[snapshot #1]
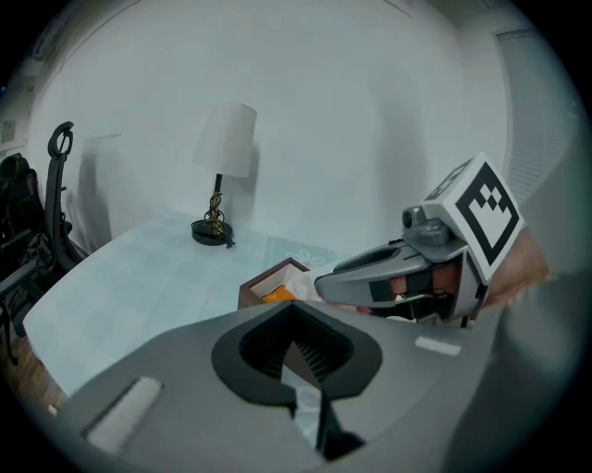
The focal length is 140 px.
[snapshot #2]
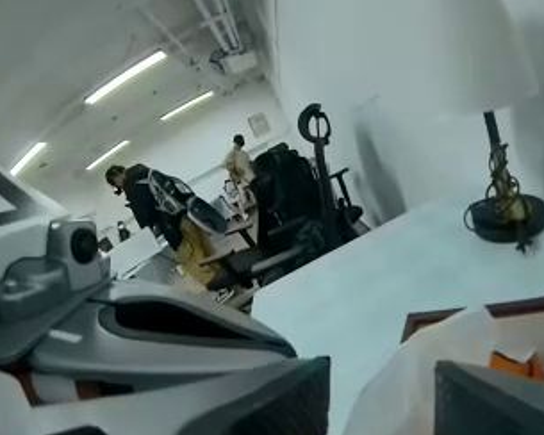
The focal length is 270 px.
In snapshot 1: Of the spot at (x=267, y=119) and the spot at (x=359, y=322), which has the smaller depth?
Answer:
the spot at (x=359, y=322)
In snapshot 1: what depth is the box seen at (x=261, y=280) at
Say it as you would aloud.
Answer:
twenty-one centimetres
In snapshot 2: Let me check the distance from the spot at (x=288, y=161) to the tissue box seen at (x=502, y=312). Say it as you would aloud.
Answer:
one hundred eighty-six centimetres
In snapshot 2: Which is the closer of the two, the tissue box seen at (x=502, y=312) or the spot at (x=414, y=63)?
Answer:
the tissue box seen at (x=502, y=312)
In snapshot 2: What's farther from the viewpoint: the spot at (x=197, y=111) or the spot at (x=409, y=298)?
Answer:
the spot at (x=197, y=111)
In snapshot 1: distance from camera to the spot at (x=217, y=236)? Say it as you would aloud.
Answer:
thirty-eight centimetres
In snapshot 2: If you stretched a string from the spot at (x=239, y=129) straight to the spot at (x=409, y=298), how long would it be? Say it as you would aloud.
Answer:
four hundred seventy-two centimetres
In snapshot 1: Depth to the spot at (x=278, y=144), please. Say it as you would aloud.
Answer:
forty centimetres
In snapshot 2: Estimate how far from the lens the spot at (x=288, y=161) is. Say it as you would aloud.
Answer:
one hundred ninety-three centimetres
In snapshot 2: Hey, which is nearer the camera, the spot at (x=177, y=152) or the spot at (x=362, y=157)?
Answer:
the spot at (x=362, y=157)
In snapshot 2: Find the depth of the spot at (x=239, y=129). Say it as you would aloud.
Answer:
four hundred seventy centimetres
